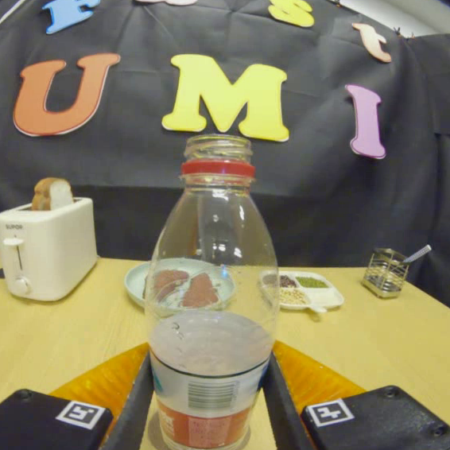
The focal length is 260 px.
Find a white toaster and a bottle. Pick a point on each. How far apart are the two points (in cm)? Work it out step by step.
White toaster: pixel (44, 237), depth ≈ 33.8 cm
Bottle: pixel (215, 277), depth ≈ 9.6 cm
Gap across the image ≈ 24.7 cm
Depth gap = 33.8 - 9.6 = 24.2 cm
Distance = √(gap across the image² + depth gap²) = √(24.7² + 24.2²) = 34.6 cm
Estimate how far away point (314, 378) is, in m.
0.10
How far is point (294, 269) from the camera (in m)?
0.64
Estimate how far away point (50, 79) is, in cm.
48.2
